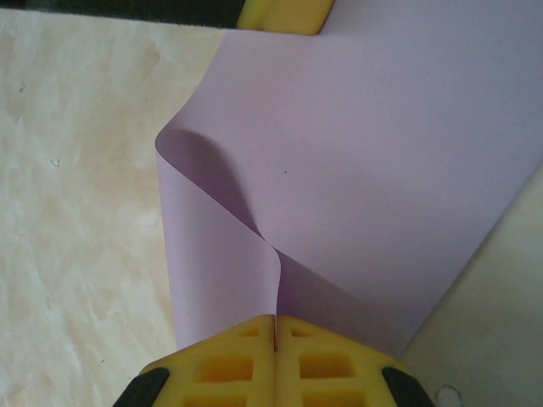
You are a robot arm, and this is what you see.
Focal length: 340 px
The z-distance from the camera to pixel 537,148 is 7.0 cm.
Pixel 537,148 and pixel 126,103 are 13.7 cm apart.
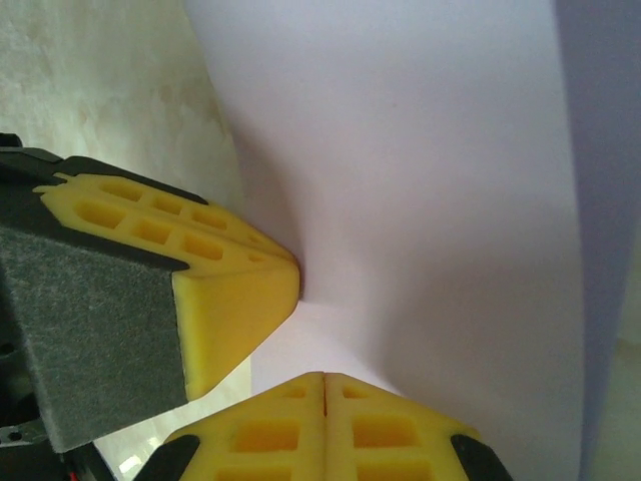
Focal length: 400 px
The z-distance from the camera to pixel 228,26 is 11.7 cm.
Pixel 308,134 and pixel 539,344 are 7.1 cm apart.
